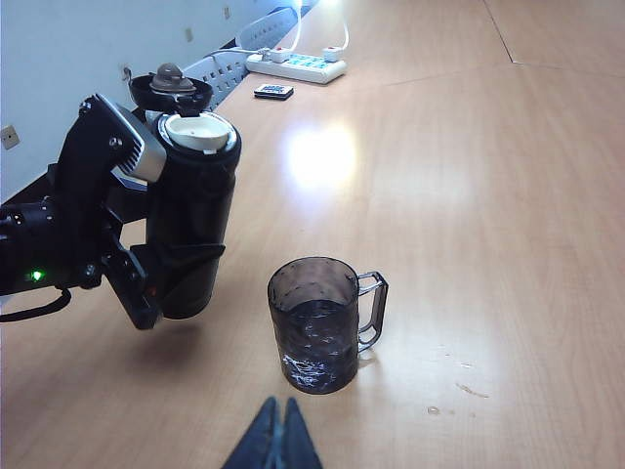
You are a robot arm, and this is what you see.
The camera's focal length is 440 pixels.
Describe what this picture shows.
A black robot gripper on the left holds a dark bottle-like container beside a see-through mug on a table, with a white power strip farther back.

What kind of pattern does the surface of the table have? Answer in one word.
Woodgrain

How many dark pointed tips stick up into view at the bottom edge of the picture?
There are two dark pointed tips at the bottom edge.

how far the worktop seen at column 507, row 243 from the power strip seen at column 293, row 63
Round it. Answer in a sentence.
Between the worktop seen at column 507, row 243 and the power strip seen at column 293, row 63, the distance is 84 centimetres.

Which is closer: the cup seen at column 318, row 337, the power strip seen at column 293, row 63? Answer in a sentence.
The cup seen at column 318, row 337 and the power strip seen at column 293, row 63 differ in depth, and the closer of them is the cup.

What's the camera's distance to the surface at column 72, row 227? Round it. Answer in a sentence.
From the viewpoint of this photo, the surface at column 72, row 227 is 31 centimetres away.

